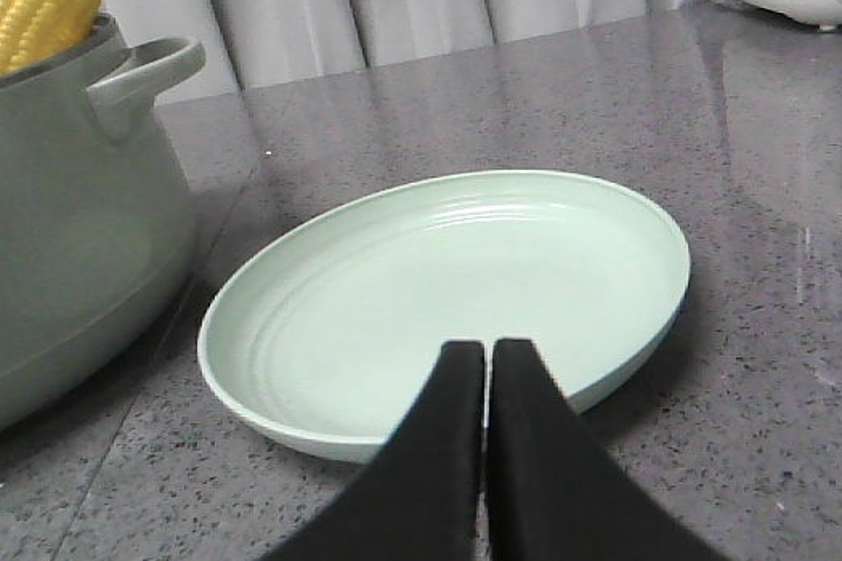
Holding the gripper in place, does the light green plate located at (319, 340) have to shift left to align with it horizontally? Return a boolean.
False
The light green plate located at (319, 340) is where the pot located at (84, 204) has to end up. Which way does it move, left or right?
right
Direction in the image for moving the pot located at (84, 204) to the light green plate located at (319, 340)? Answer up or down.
down
